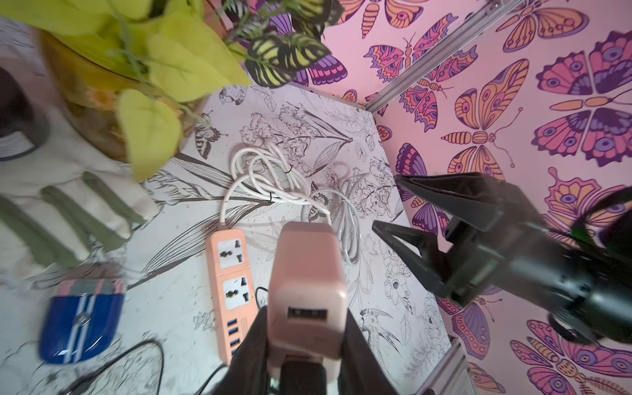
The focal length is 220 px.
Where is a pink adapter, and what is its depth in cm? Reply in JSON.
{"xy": [308, 291], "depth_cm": 7.5}
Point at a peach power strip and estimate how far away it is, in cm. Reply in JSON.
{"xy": [232, 273], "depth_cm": 30.0}
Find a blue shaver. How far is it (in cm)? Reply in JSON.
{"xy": [80, 318], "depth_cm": 20.6}
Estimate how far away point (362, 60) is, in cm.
59.9
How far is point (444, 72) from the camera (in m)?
0.628
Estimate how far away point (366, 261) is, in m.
0.512
